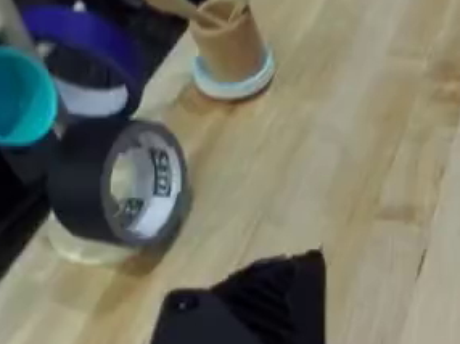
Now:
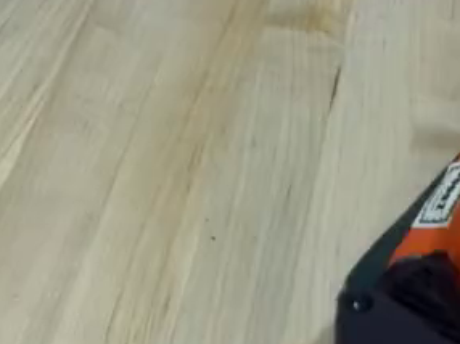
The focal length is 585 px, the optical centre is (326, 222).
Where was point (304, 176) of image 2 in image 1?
[394, 328]
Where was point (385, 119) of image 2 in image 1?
[455, 288]
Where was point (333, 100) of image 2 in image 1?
[419, 273]
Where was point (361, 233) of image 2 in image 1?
out of view
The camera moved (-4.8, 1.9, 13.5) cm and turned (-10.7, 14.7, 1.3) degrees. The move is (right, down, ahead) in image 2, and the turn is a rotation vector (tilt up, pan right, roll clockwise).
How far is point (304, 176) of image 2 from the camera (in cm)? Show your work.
Same point in image 1: (394, 328)
Lens distortion: small
Corrected for the turn = (394, 328) rotated by (10.7, -14.7, -1.3) degrees = (244, 217)
Parallax in x = 244 - 304 = -60 px
Pixels from centre = 244 - 326 = -82 px
Depth = (focal length * move right - pixels from centre * move ahead) / parallax = (585 * (-4.8) - (-82) * 13.5) / (-60) = (-2808 - (-1107)) / (-60) = -1701 / (-60) = 28.4 cm
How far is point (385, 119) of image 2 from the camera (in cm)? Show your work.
Same point in image 1: (455, 288)
Lens distortion: small
Corrected for the turn = (455, 288) rotated by (10.7, -14.7, -1.3) degrees = (302, 176)
Parallax in x = 302 - 385 = -83 px
Pixels from centre = 302 - 326 = -24 px
Depth = (focal length * move right - pixels from centre * move ahead) / parallax = (585 * (-4.8) - (-24) * 13.5) / (-83) = (-2808 - (-324)) / (-83) = -2484 / (-83) = 29.9 cm
